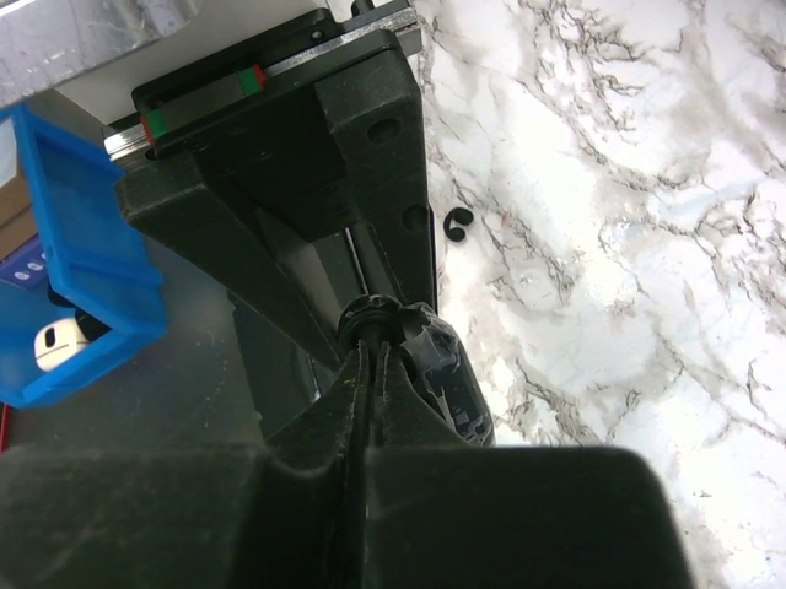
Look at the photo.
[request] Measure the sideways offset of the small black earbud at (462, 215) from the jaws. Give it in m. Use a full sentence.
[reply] Compared with the fingertips, the small black earbud at (462, 215) sits off to the side by 0.059 metres right.
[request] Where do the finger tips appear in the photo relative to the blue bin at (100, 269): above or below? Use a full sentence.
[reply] The finger tips appear below the blue bin at (100, 269) in the photo.
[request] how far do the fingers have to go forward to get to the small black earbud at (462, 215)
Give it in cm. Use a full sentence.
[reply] The small black earbud at (462, 215) lies ahead of the gripper tips, along the gripper axis, by 20.9 centimetres.
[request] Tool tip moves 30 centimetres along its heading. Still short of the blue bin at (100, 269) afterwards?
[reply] No
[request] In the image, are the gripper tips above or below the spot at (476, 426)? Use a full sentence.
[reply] In the image, the gripper tips are above the spot at (476, 426).
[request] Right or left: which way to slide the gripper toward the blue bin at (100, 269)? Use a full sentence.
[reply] The blue bin at (100, 269) is positioned to the gripper's left.
